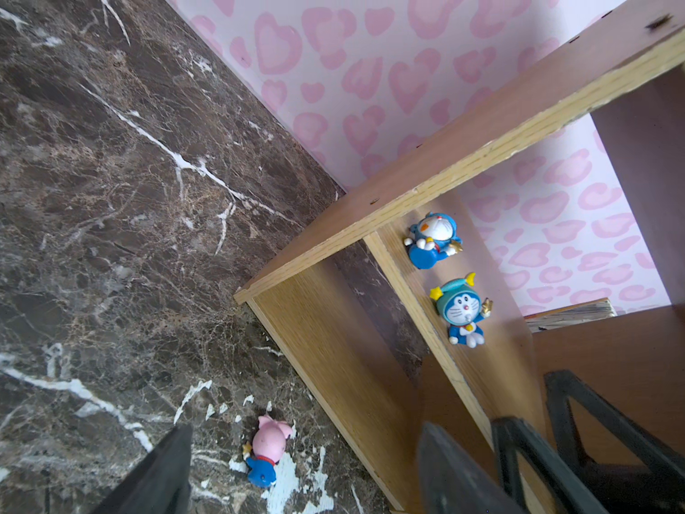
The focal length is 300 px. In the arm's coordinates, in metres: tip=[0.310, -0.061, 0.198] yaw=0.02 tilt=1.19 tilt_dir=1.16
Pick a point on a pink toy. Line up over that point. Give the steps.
Pink toy: pixel (268, 451)
Going straight down, the gripper lands at: (111, 454)
Error right in the image ≈ 0.115 m
Error up in the image ≈ 0.004 m
Image right, in the arm's axes = (cos(yaw), sin(yaw)) = (cos(0.02), sin(0.02)) = (1.000, 0.020)
Image up, in the arm's axes = (-sin(yaw), cos(yaw)) = (-0.020, 1.000)
Move = error right * image right + error up * image up = 0.115 * (1.000, 0.020) + 0.004 * (-0.020, 1.000) = (0.115, 0.006) m
Goal = tip + move = (0.310, -0.061) + (0.115, 0.006) = (0.425, -0.055) m
Distance to move = sqrt(0.115^2 + 0.006^2) = 0.115 m
Lined up before the move (within 0.02 m)? 0.115 >= 0.02, so no
